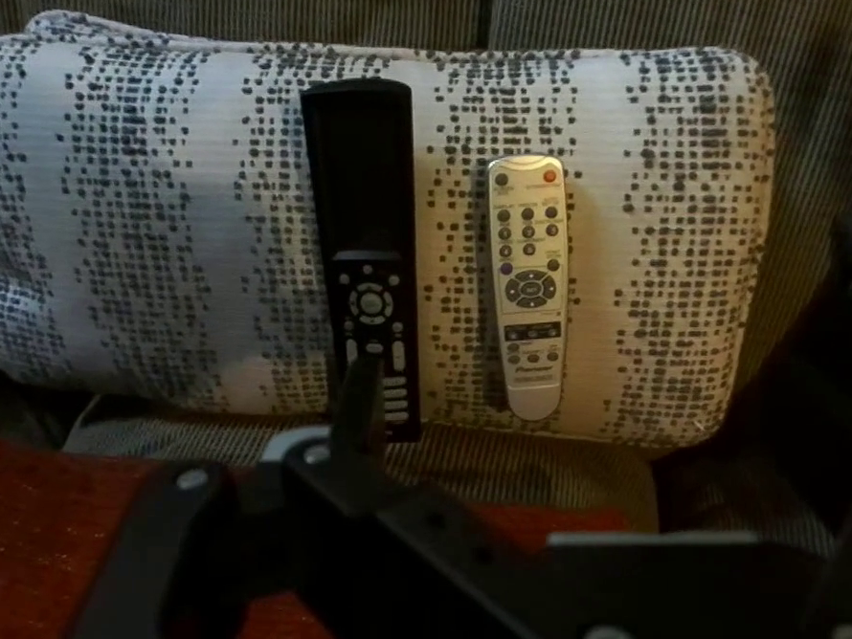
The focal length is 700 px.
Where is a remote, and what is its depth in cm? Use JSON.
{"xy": [526, 176], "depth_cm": 40.5}
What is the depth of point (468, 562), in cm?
8.3
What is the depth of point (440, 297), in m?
0.44
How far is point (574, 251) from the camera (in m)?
0.43
